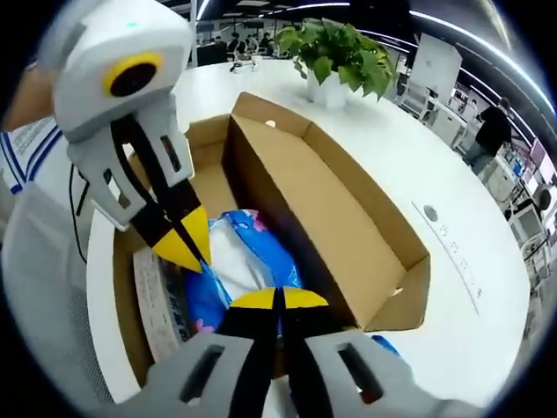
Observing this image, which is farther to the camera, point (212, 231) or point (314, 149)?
point (314, 149)

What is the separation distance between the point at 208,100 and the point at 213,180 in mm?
405

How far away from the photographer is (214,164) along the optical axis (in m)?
0.289

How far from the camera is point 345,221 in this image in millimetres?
183

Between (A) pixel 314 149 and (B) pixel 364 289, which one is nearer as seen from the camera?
(B) pixel 364 289

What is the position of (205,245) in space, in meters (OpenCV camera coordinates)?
(-0.055, 0.028, 0.129)

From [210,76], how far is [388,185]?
3.323ft

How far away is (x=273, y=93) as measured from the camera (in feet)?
1.829

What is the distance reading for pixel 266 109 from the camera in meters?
0.266

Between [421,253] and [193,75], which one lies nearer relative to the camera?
[421,253]

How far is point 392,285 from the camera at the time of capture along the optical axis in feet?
0.481

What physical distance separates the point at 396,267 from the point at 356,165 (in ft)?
0.515

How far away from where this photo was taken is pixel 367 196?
243 millimetres

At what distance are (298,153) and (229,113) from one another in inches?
4.67

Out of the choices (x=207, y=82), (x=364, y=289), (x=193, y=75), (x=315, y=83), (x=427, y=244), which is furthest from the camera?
(x=193, y=75)

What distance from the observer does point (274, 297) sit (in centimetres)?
9.9

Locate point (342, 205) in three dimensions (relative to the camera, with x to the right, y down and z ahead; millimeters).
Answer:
(76, -4, 210)

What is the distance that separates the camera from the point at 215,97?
523 mm

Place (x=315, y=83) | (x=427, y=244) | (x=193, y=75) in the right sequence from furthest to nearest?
(x=193, y=75) → (x=315, y=83) → (x=427, y=244)

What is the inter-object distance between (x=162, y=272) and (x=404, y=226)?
273 millimetres

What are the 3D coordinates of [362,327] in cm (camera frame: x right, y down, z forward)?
(5.2, 7.5, 9.0)

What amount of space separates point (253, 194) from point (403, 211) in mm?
252

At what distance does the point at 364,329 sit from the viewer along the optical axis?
0.090m
